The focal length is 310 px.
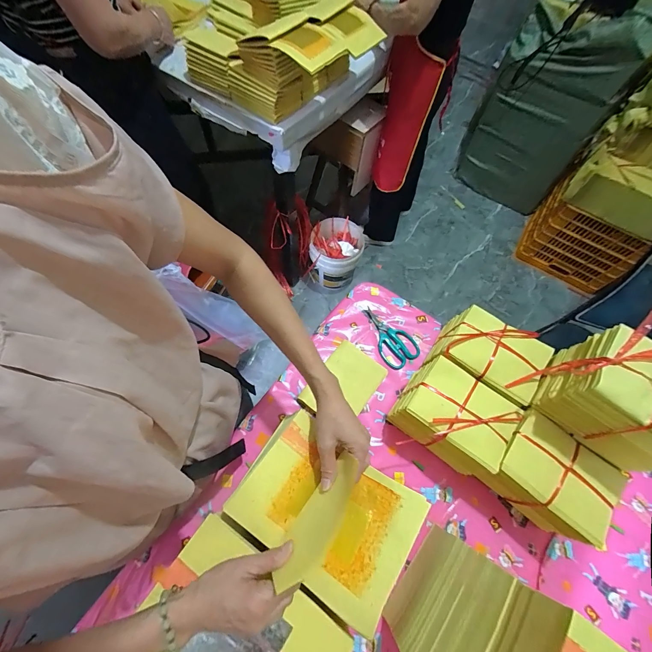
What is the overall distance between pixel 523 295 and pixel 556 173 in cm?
60.4

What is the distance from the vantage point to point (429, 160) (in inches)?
78.84

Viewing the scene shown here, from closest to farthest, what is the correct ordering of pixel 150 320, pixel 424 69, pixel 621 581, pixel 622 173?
pixel 150 320, pixel 621 581, pixel 424 69, pixel 622 173

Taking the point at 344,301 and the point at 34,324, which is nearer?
the point at 34,324

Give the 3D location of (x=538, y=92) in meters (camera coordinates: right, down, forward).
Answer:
(0.914, -1.004, 1.319)

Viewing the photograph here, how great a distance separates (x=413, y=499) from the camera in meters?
0.406

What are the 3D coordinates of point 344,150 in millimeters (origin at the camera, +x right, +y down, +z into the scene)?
(72, -696, 1217)

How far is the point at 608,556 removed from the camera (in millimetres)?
530

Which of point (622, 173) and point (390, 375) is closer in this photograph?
point (390, 375)

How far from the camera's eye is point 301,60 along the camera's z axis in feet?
2.299

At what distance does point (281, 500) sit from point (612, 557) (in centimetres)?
59.1

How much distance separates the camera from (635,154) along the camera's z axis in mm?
1186

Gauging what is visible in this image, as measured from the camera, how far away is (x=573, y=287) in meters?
1.555

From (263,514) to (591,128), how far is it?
6.026ft

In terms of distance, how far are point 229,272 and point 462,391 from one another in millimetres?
402

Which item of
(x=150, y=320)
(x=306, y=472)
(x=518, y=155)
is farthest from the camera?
(x=518, y=155)

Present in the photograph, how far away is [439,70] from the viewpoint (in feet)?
3.280

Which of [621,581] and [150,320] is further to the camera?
[621,581]

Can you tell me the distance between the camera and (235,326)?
104.6 centimetres

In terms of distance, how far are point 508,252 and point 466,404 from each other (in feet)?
4.855

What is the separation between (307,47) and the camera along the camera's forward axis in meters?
0.710

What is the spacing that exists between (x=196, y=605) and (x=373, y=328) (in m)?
0.520

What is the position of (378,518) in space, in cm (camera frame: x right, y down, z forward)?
(7.0, 25.6, 40.7)
